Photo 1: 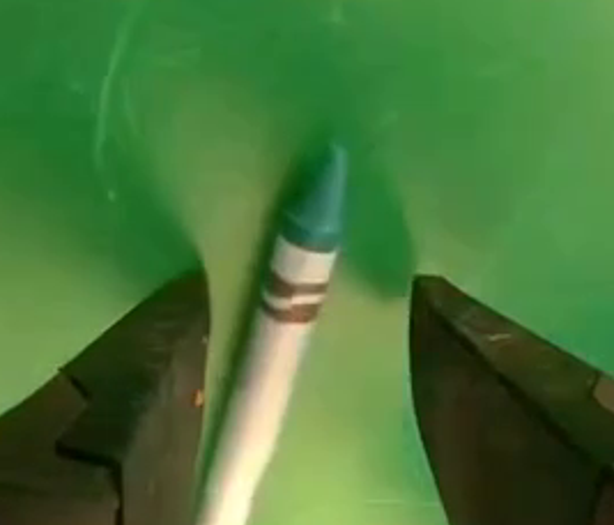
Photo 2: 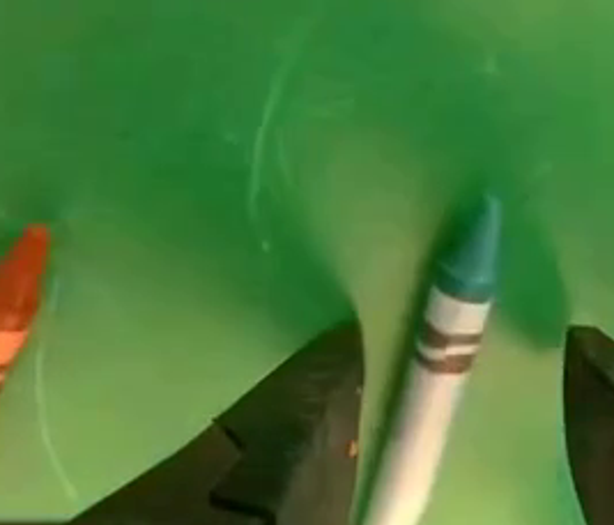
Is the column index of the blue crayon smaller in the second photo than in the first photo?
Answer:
no
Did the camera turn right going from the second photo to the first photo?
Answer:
yes
